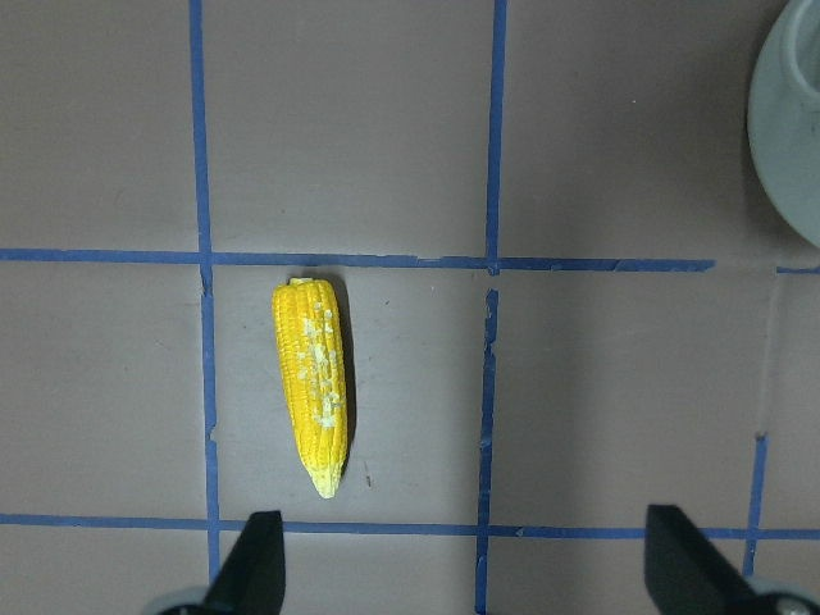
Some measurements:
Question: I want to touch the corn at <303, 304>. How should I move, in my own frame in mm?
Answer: 100 millimetres to the left, 29 millimetres up, 312 millimetres forward

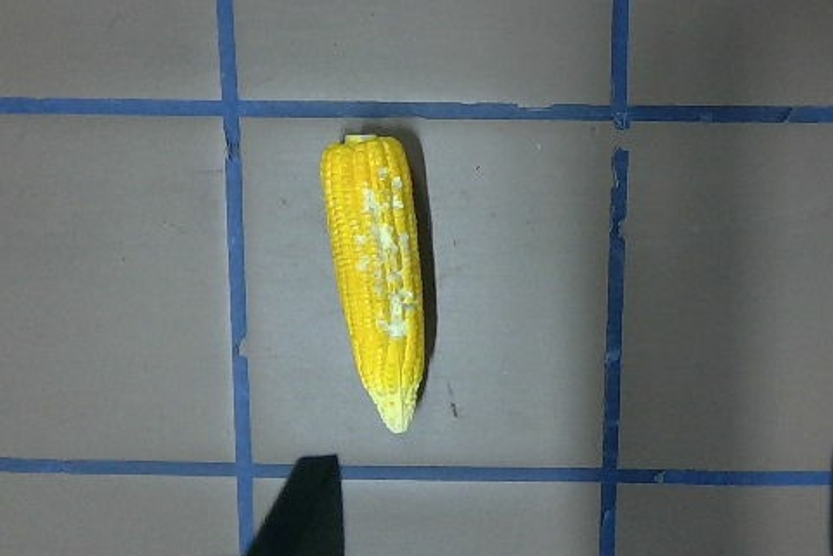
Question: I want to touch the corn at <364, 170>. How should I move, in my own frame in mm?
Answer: 102 millimetres to the left, 32 millimetres up, 310 millimetres forward

